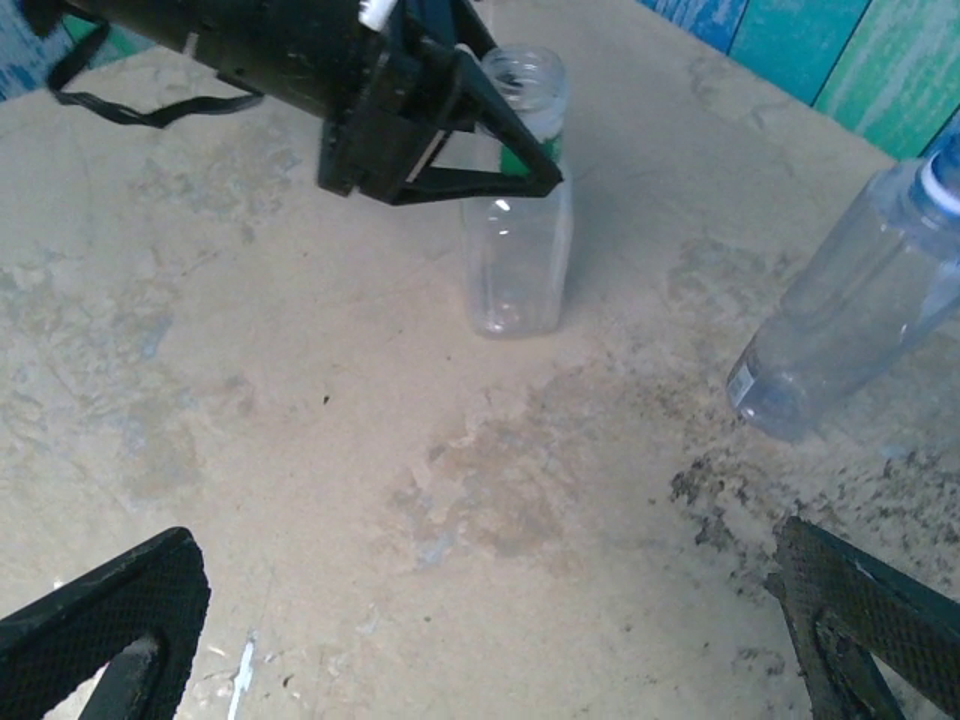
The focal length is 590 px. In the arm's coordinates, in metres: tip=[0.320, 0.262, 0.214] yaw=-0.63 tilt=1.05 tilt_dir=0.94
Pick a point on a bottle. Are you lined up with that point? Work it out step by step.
Bottle: at (878, 285)
Going straight down, the gripper lands at: (492, 669)
Gap right in the image ≈ 0.146 m
Gap up in the image ≈ 0.117 m
Image right, in the arm's axes = (cos(yaw), sin(yaw)) = (cos(-0.63), sin(-0.63)) = (0.808, -0.589)
Image up, in the arm's axes = (-sin(yaw), cos(yaw)) = (0.589, 0.808)
Move = gap right × image right + gap up × image up = 0.146 × (0.808, -0.589) + 0.117 × (0.589, 0.808) = (0.187, 0.009) m
New position = tip + move = (0.320, 0.262) + (0.187, 0.009) = (0.507, 0.271) m
Length of the move = √(0.187² + 0.009²) = 0.187 m
Lined up (within 0.02 m)? 0.187 ≥ 0.02, so no
